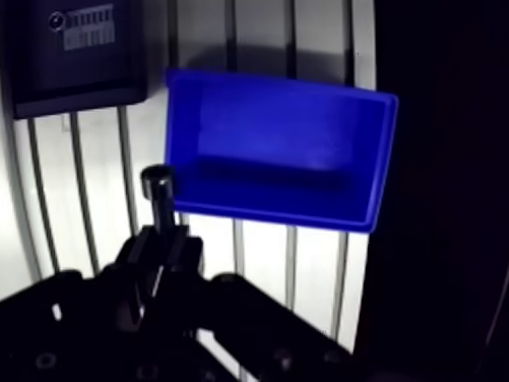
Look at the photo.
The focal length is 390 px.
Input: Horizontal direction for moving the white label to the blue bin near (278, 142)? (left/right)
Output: right
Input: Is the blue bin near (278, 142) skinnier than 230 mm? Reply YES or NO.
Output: YES
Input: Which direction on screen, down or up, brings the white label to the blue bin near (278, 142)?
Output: down
